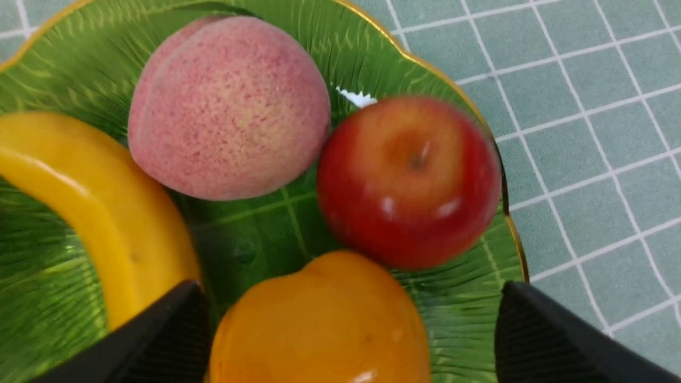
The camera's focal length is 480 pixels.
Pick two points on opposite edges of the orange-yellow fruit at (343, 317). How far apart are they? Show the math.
Physical span ≈ 7.1 cm
Endpoints: (224, 317), (419, 317)
Apparent span = 419 - 224 = 195 px
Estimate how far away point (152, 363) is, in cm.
8.9
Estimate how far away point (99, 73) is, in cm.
21.1
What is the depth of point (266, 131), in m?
0.179
